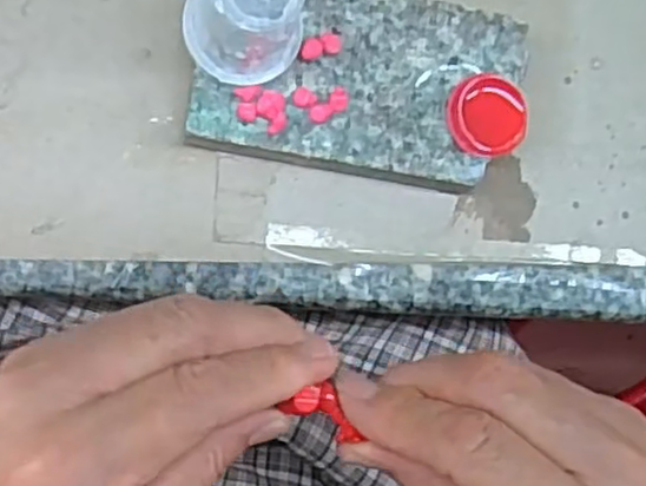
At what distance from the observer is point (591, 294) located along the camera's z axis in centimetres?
31.1

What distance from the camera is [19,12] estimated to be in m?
0.271

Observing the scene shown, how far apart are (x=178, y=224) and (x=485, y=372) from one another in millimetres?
122

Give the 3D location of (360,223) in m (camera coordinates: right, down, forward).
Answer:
(0.013, -0.006, 0.290)

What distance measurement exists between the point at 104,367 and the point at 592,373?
1065 mm

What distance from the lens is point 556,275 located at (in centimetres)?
30.8

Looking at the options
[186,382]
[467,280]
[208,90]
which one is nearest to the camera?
[186,382]

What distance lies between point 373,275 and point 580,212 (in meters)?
0.082

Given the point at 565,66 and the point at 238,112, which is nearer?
the point at 238,112

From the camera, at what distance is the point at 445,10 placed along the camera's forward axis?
28.4 centimetres

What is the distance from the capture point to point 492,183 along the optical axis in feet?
0.997

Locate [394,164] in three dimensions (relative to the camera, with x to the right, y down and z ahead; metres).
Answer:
(0.024, -0.026, 0.277)

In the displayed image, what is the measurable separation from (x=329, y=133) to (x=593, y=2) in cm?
11.7

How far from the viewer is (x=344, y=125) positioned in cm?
27.3

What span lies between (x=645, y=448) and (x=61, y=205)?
193 mm

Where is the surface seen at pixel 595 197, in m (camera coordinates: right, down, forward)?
(0.101, -0.016, 0.309)

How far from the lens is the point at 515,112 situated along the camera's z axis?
0.282m

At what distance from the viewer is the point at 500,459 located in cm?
19.3

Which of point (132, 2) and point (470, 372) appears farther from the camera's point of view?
point (132, 2)

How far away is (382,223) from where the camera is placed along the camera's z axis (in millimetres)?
293

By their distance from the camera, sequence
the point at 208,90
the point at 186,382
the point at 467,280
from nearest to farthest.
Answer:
the point at 186,382 → the point at 208,90 → the point at 467,280

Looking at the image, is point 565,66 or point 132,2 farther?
point 565,66

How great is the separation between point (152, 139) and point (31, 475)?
137 mm
